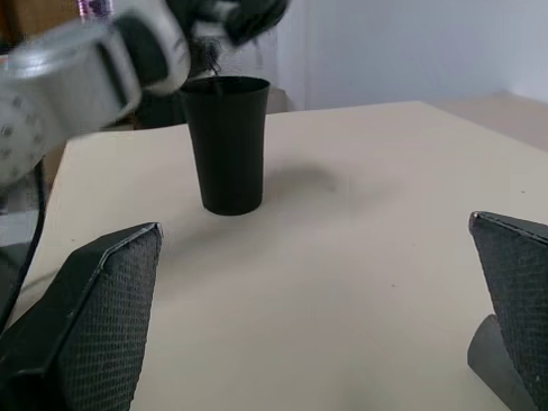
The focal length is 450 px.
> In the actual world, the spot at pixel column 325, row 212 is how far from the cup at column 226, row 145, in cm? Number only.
10.9
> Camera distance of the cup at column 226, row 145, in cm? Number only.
35.1
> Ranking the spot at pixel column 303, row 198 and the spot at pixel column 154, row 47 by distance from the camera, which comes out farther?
spot at pixel column 303, row 198
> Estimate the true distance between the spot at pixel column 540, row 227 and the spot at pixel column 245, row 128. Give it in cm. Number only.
28.2
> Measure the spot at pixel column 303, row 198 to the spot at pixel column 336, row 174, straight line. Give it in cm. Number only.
6.2
